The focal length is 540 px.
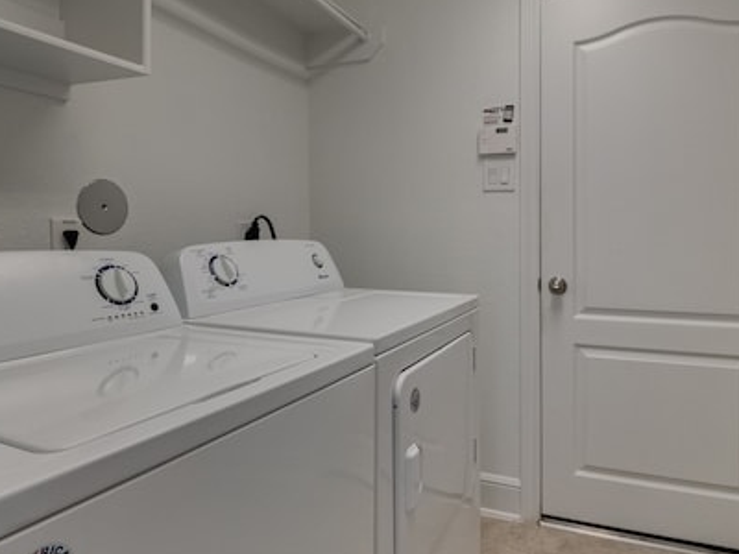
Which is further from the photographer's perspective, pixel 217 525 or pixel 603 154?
pixel 603 154

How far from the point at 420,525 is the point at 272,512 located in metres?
0.60

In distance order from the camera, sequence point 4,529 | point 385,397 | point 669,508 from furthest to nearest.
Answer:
point 669,508, point 385,397, point 4,529

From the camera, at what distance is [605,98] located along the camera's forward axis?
190 centimetres

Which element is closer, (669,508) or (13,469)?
(13,469)

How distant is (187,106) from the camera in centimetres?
182

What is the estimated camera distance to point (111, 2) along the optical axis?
135cm

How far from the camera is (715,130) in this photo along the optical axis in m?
1.73

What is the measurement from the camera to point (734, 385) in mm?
1761

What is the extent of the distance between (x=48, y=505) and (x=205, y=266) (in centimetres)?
97

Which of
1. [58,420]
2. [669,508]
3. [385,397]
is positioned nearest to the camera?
[58,420]

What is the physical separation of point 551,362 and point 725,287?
658 mm

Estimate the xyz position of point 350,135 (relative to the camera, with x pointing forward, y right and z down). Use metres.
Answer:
(2.35, -0.07, -0.61)

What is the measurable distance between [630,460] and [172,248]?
5.77ft

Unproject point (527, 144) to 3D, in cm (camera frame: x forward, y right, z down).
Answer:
(202, 61, -51)

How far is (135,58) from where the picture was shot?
1.31 meters

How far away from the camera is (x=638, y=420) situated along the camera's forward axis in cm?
191

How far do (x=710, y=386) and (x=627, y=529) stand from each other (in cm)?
62

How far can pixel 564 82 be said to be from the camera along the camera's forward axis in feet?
6.41

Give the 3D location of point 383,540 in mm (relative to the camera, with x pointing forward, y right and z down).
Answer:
(1121, 33, 536)

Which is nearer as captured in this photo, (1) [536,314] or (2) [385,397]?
(2) [385,397]

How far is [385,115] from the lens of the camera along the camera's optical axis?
2276 millimetres

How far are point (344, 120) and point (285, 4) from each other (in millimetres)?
504
